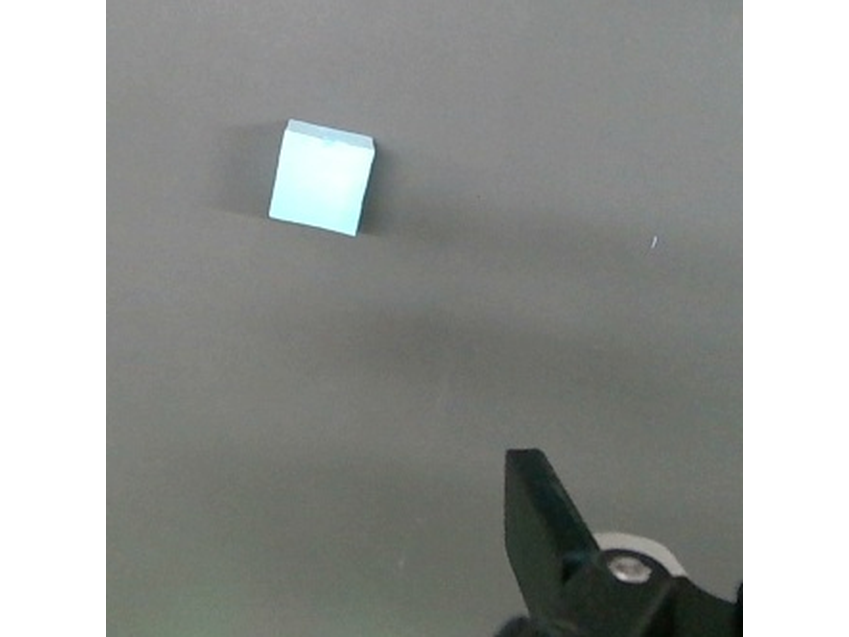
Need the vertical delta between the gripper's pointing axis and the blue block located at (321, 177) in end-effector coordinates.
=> Up 61 mm.
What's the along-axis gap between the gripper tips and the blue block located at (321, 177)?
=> Roughly 318 mm.
